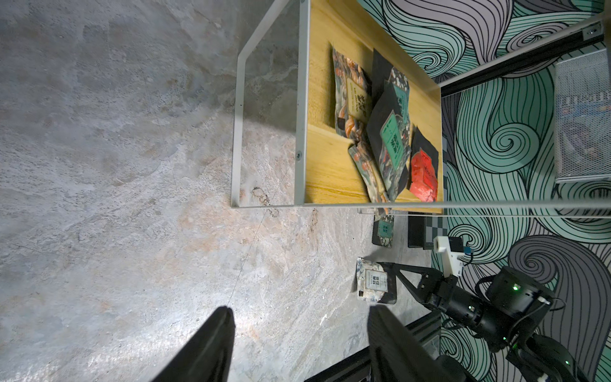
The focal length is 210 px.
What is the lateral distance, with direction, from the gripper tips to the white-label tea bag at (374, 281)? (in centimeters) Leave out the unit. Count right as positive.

+15.6

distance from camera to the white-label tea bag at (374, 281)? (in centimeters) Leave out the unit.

45.5

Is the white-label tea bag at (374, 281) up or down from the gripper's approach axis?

down

